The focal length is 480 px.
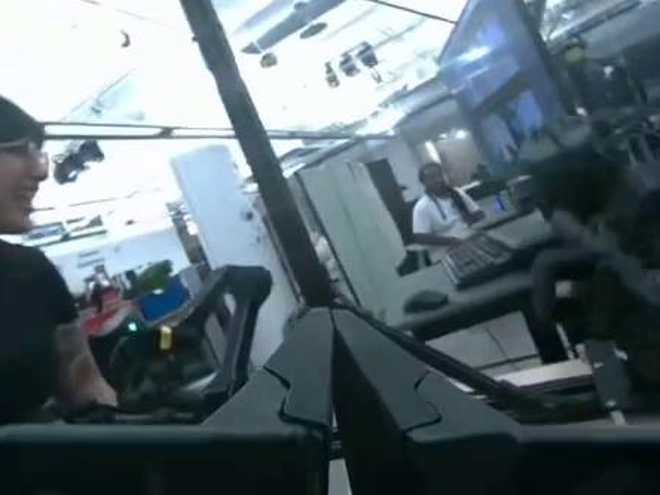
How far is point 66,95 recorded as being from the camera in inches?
146.55

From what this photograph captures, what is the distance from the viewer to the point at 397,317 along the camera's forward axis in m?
1.137

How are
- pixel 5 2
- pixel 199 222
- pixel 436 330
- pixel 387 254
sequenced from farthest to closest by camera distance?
pixel 387 254
pixel 199 222
pixel 5 2
pixel 436 330

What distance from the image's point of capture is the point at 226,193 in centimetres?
437.5

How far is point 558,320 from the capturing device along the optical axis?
39.7 cm

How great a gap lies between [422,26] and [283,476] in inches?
195.85

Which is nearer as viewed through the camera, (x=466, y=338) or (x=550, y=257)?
(x=550, y=257)

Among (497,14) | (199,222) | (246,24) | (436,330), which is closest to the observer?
(497,14)

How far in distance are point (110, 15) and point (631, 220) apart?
393.0cm

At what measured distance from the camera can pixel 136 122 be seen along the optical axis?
4.246m

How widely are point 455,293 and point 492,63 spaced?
0.518 meters

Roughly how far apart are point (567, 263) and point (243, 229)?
13.669 feet

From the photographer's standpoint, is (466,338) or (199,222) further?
(199,222)

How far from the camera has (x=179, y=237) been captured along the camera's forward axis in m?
4.373

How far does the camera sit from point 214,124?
4642 mm

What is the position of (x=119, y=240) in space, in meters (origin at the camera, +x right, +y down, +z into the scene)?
(-1.886, -0.065, 4.150)

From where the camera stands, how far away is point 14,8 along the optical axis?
293.2 cm

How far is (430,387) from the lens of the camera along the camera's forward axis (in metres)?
0.070

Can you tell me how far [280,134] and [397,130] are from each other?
1.100 meters

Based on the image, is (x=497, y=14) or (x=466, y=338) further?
(x=466, y=338)

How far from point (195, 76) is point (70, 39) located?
1.101 meters

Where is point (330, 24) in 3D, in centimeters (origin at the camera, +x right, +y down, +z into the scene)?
(-0.3, -199.4, 430.7)

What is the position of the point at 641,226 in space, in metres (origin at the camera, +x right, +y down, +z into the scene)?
(0.245, -0.016, 0.404)
